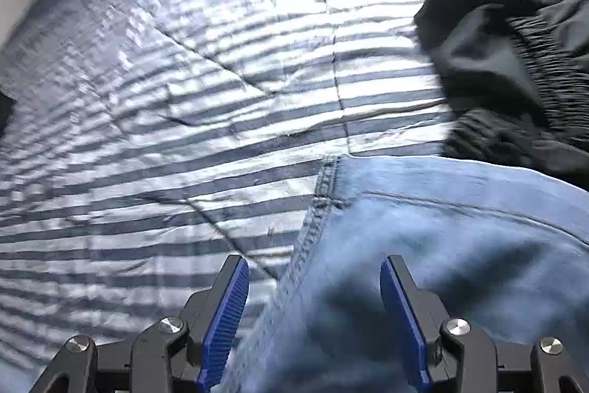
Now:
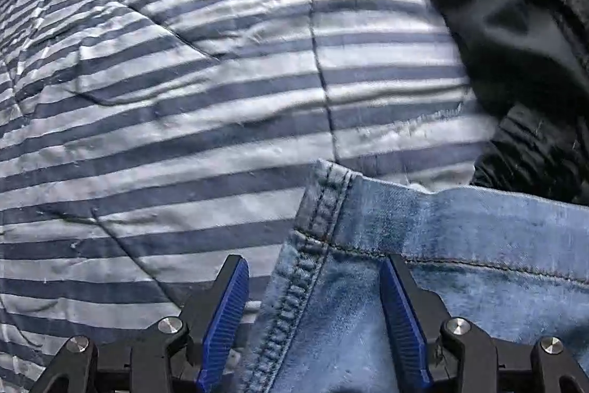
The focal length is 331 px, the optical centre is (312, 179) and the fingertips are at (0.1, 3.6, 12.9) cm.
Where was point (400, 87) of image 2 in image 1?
[393, 107]
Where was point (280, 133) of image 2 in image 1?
[314, 140]
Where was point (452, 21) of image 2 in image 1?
[434, 57]
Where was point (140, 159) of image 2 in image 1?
[220, 160]
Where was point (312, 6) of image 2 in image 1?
[335, 56]
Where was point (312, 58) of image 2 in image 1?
[335, 92]
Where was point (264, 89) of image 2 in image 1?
[303, 113]
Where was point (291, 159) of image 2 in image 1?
[321, 155]
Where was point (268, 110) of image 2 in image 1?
[306, 126]
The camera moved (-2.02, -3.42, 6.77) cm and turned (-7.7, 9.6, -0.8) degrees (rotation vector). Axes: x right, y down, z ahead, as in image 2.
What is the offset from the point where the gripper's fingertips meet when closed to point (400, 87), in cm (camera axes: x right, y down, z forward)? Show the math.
In image 1: (393, 107)
Lens distortion: small
Corrected for the turn = (393, 107) rotated by (7.7, -9.6, 0.8) degrees = (339, 62)
Shift in x = 339 - 400 = -61 px
Pixels from centre = 339 - 312 = 27 px
Depth = (focal length × move right - pixels from centre × move ahead) / shift = (331 × (-2.02) - 27 × 6.77) / (-61) = (-668.62 - 182.79) / (-61) = -851.41 / (-61) = 14.0 cm
Right of the camera ≈ 3.9 cm
Down from the camera ≈ -4.1 cm
From the fingertips = (right, down, depth) - fingertips = (3.9, -4.1, 14.0) - (0.1, 3.6, 12.9) = (3.8, -7.7, 1.1) cm
If I closed now, would that point be between the fingertips? no
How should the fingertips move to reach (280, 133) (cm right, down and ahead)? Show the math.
In image 1: (314, 140)
Lens distortion: small
Corrected for the turn = (314, 140) rotated by (7.7, -9.6, 0.8) degrees = (258, 93)
Shift in y = 93 - 133 = -40 px
Pixels from centre = 93 - 179 = -86 px
Depth = (focal length × move down - pixels from centre × move ahead) / shift = (331 × (-3.42) - (-86) × 6.77) / (-40) = (-1132.02 - (-582.22)) / (-40) = -549.8 / (-40) = 13.7 cm
Right of the camera = (x - centre x) × depth / focal length = (280 - 312) × 13.7 / 331 = -1.3 cm
Down from the camera = (y - centre y) × depth / focal length = (133 - 179) × 13.7 / 331 = -1.9 cm
From the fingertips = (right, down, depth) - fingertips = (-1.3, -1.9, 13.7) - (0.1, 3.6, 12.9) = (-1.4, -5.5, 0.8) cm
If I closed now, would that point be between the fingertips? no
